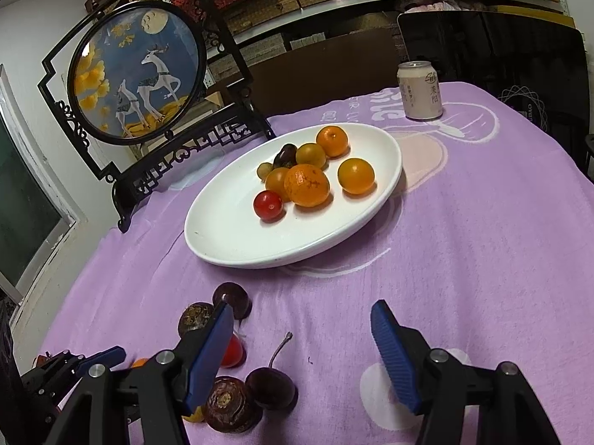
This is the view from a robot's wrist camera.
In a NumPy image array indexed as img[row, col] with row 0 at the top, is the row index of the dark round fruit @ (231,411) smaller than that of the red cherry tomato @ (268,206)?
no

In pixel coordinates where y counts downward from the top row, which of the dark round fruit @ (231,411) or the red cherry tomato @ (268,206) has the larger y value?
the dark round fruit

